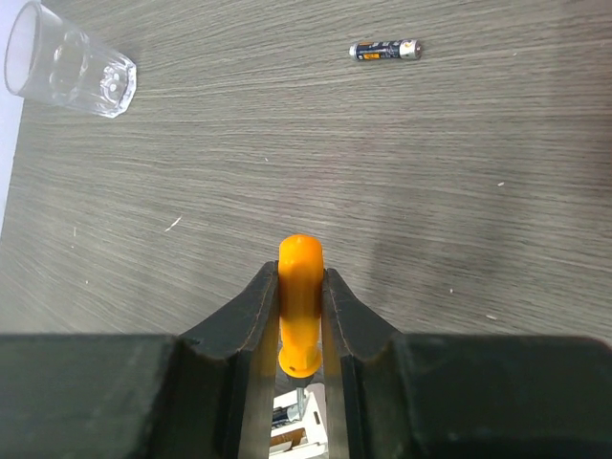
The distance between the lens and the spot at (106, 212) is 39.1 cm.
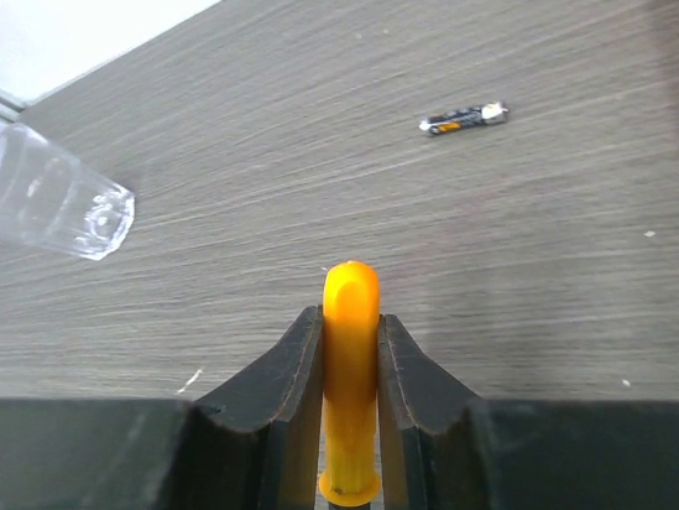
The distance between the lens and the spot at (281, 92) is 33.8 cm.
